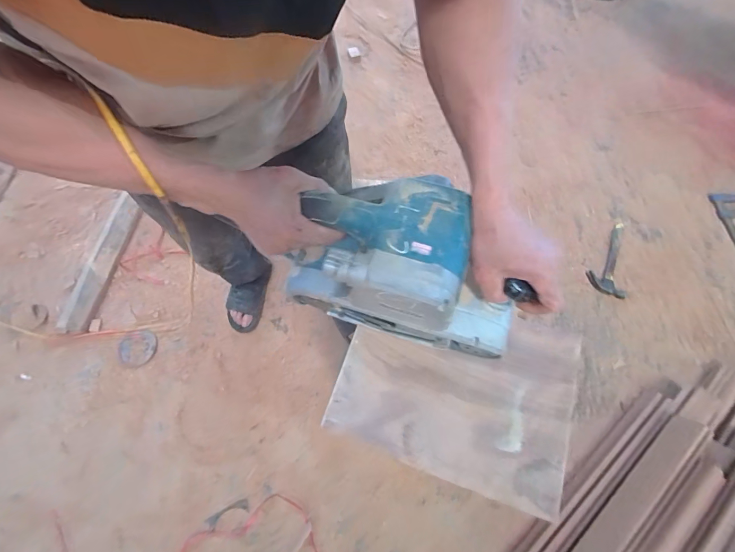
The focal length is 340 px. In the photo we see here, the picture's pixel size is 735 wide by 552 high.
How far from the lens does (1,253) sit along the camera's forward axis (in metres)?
1.21

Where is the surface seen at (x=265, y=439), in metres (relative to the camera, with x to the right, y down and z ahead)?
(-0.292, 0.470, 0.977)

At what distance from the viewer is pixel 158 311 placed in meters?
1.15

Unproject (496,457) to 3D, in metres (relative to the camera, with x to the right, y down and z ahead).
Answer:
(0.158, 0.222, 0.415)

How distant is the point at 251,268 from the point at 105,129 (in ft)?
2.25

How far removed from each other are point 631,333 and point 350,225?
1133 millimetres

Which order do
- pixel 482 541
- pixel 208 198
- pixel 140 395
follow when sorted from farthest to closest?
pixel 140 395, pixel 482 541, pixel 208 198

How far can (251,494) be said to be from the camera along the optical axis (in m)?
0.93

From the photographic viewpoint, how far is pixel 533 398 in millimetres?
437

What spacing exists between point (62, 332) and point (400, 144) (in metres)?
1.38

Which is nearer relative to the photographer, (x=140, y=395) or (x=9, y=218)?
(x=140, y=395)

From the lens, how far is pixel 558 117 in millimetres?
1536

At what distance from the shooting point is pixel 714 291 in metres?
1.11

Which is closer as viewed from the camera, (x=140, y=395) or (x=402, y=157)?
(x=140, y=395)

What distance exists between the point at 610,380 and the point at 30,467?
5.526 feet

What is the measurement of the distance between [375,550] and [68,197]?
64.11 inches

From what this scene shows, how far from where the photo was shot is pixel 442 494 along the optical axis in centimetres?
89.5

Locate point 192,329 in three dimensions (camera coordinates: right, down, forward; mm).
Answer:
(-574, 176, 1114)

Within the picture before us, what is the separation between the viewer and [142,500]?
3.004 feet

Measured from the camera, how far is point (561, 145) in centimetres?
147.0

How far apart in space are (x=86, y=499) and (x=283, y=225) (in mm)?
1097

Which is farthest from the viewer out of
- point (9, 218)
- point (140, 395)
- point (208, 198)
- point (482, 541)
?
point (9, 218)

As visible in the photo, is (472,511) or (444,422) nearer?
(444,422)
